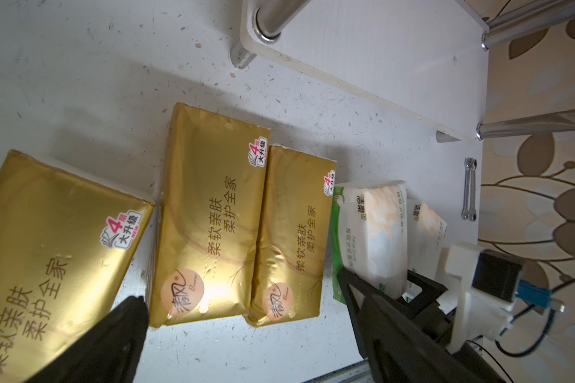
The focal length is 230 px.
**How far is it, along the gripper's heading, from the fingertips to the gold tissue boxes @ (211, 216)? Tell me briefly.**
About 8.0 centimeters along the axis.

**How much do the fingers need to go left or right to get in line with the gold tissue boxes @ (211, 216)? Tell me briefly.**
I'd say 3.3 centimeters to the left.

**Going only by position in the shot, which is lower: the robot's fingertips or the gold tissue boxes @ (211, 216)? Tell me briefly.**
In the shot, the robot's fingertips appear lower than the gold tissue boxes @ (211, 216).

